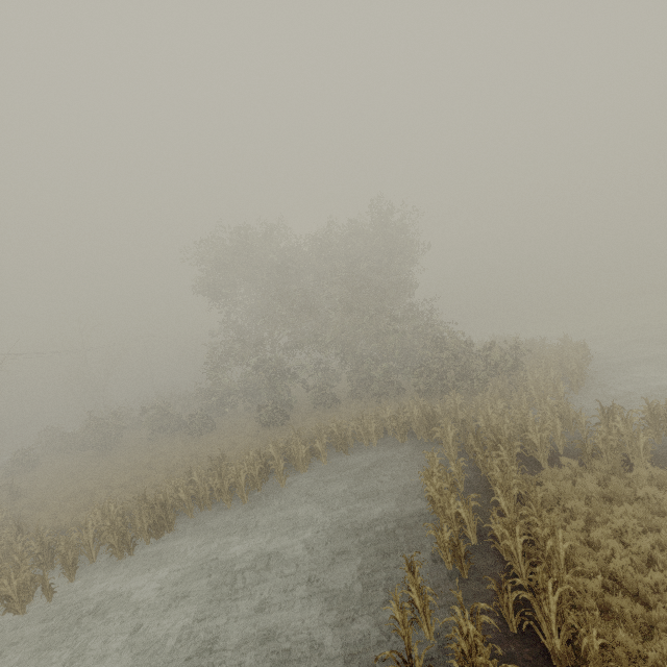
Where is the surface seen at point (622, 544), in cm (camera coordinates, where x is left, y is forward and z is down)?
(-724, 834, 528)

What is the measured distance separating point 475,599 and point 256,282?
91.1 feet

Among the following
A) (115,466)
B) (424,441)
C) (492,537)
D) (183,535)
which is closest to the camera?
(492,537)

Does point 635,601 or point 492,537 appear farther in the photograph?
point 492,537

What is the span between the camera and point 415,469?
14.8 m

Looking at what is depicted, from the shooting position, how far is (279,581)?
10031 millimetres

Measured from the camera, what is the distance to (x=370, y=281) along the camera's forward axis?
26594 millimetres

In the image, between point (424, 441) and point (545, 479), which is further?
point (424, 441)

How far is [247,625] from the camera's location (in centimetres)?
873

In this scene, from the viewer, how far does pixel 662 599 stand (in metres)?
6.36

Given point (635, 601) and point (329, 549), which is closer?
point (635, 601)

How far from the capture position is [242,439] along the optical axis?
24.2 metres

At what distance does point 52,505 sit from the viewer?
63.3ft

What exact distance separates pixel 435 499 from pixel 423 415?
21.7ft

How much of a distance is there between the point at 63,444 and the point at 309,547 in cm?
3383

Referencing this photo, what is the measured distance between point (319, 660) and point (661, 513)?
375 inches

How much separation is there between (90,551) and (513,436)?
57.6 ft

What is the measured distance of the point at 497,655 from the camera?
6.55 meters

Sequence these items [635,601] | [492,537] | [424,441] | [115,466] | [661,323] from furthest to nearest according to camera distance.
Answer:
[661,323]
[115,466]
[424,441]
[492,537]
[635,601]

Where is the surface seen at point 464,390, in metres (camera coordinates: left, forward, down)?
(-8.36, 21.31, 3.63)

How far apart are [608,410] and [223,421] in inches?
1118
